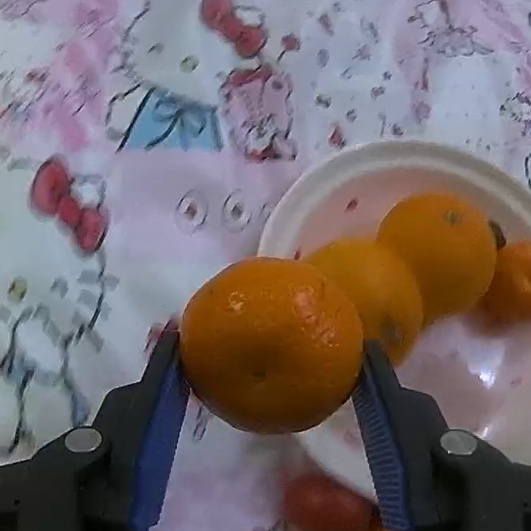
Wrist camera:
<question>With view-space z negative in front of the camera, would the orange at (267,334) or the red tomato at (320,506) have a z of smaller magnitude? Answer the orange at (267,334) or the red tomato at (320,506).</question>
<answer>the orange</answer>
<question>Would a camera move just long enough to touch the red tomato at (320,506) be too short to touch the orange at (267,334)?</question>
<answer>no</answer>
